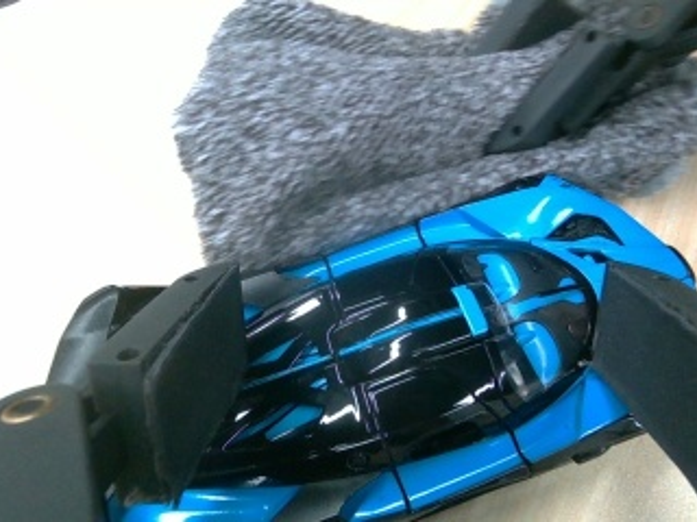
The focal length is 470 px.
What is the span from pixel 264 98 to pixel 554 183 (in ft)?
0.249

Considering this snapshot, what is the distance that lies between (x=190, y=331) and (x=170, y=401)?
1.0cm

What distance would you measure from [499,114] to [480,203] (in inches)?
1.02

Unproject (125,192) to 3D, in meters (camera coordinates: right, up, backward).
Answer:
(-0.076, 0.023, -0.166)

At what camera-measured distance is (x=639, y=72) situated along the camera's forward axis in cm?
11.3

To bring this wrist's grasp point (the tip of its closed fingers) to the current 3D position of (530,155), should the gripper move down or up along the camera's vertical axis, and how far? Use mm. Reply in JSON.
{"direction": "up", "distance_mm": 36}

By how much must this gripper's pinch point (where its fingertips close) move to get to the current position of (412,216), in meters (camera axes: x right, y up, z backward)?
(0.000, 0.019, -0.005)

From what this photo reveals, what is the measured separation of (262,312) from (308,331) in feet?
0.039

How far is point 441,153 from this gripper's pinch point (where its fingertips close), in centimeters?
3.8

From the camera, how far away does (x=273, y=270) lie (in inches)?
4.52

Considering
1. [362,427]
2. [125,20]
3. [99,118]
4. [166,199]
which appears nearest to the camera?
[362,427]

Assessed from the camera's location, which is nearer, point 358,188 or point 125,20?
point 358,188

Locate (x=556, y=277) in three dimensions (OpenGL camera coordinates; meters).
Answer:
(0.048, -0.004, -0.106)

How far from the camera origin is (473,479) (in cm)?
9.0

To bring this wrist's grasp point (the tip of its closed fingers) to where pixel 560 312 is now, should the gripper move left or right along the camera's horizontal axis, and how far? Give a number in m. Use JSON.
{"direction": "right", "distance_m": 0.031}

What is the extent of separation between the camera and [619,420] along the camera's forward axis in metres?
0.087

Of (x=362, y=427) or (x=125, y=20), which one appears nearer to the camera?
(x=362, y=427)

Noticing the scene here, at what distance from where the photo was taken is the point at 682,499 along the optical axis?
4.05 inches

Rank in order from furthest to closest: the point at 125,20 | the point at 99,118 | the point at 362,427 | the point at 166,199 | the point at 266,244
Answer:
the point at 125,20
the point at 99,118
the point at 166,199
the point at 266,244
the point at 362,427

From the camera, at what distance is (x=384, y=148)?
4.58 inches

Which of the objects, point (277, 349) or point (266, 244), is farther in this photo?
point (266, 244)

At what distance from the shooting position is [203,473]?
8.6cm

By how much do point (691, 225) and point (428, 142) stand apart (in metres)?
0.087

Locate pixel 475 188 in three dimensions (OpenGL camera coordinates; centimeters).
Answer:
(3.3, 1.9, -12.1)

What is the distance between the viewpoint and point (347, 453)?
3.52 inches

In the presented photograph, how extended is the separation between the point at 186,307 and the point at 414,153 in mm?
72

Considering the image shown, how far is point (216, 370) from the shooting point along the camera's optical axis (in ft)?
0.249
